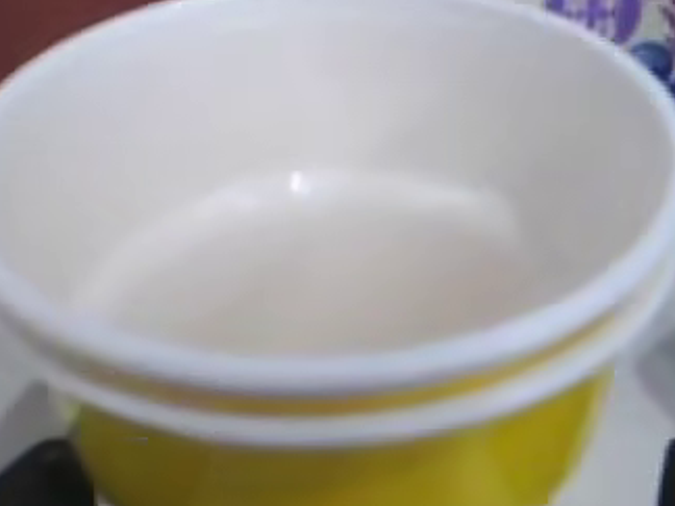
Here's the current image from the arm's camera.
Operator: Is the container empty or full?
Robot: The container is empty.
Operator: What's the distance from my viewpoint to pixel (480, 502)? Tell me briefly.
Robot: About 3.8 inches.
Operator: As seen in the photo, which lies farther from the camera: pixel (115, 352) or pixel (180, 159)? Tell me briefly.
Robot: Pixel (180, 159), by depth.
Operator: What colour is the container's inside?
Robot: White
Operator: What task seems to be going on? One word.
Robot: Stacking
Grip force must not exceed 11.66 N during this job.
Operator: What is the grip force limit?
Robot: 11.66 N
Operator: Work out how far the yellow cup at pixel (330, 398) is from the camera's viewpoint. Tell me briefly.
Robot: Estimated at 3.2 inches.
